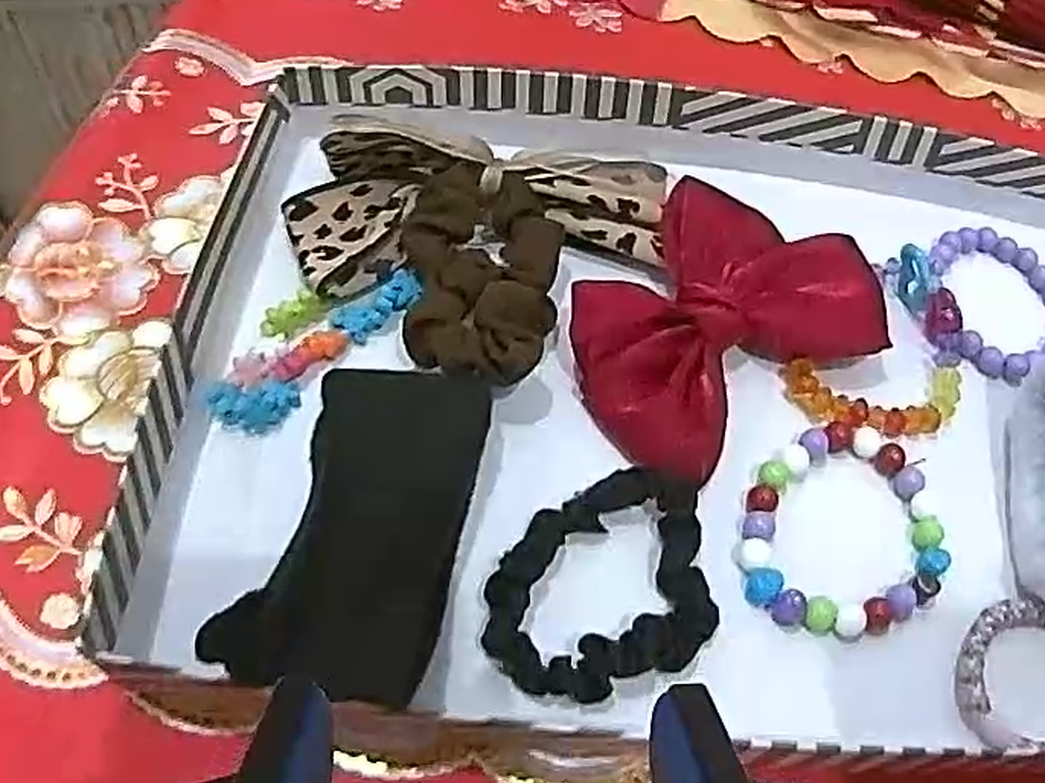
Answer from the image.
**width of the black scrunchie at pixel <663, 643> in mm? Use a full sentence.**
To fit around the black scrunchie at pixel <663, 643>, the fingers should spread 62 millimetres.

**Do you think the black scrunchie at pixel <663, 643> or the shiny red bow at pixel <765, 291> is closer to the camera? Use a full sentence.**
In the comparison between the black scrunchie at pixel <663, 643> and the shiny red bow at pixel <765, 291>, the closer to the camera is the black scrunchie.

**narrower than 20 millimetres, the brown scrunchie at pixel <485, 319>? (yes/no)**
No

